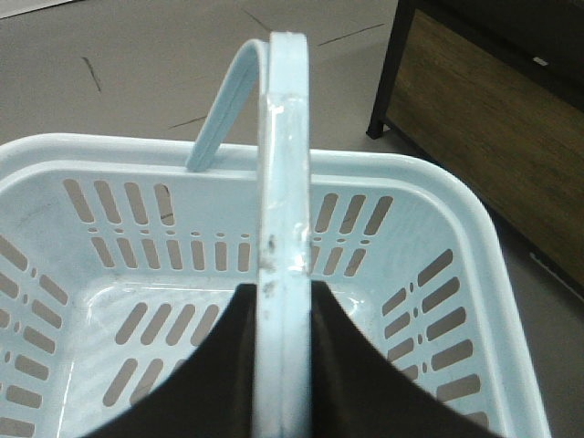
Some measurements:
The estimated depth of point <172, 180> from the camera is 10.0in.
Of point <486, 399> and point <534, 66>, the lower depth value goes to point <486, 399>.
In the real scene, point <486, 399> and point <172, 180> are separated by 7.5in, point to point.
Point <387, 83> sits 61.1in from the camera.
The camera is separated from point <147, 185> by 10.2in.
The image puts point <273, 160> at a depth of 5.1in.
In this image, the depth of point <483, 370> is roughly 8.4in.
